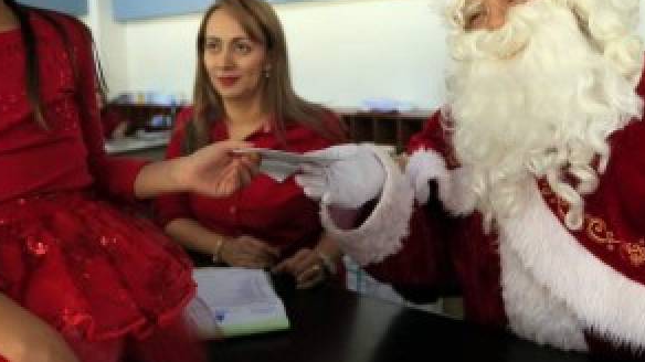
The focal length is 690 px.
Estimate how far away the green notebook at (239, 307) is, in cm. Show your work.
Edge pixels: (187, 315), (288, 316)
Actual size ≈ 17.2 cm
Size in the image = √((288 − 187)² + (316 − 315)²) = 101 px
Depth = focal length × actual size ÷ size in the image = 690 × 17.2 ÷ 101 = 117.5 cm
